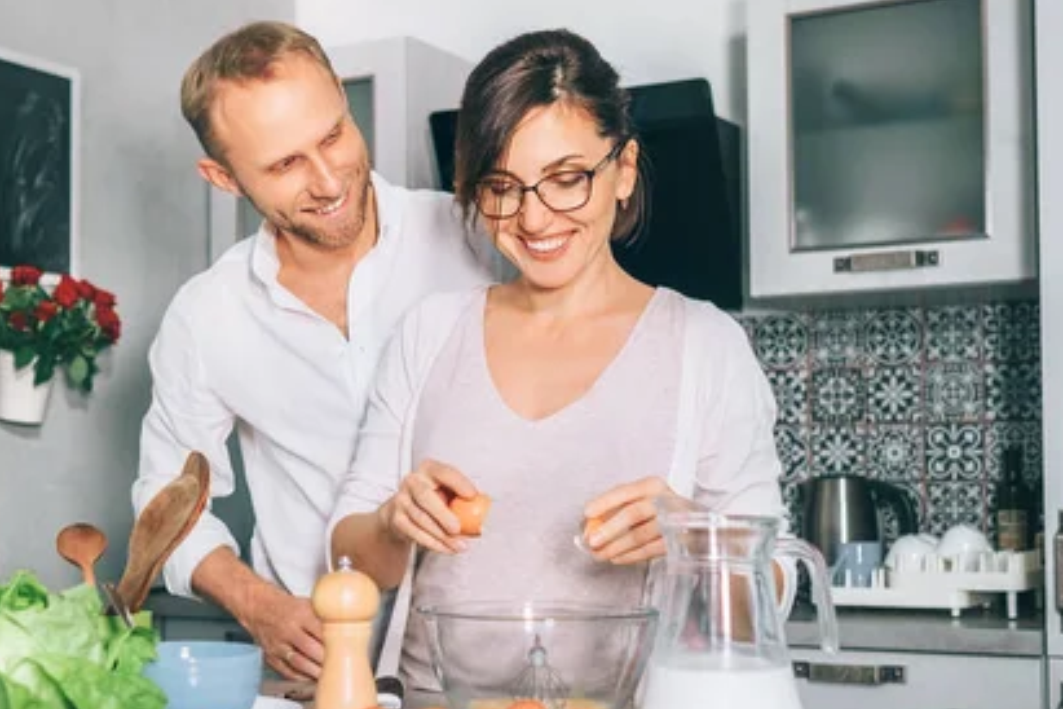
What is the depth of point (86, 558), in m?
1.506
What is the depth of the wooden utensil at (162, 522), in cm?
148.6
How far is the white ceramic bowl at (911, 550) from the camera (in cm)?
281.6
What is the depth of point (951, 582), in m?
2.777
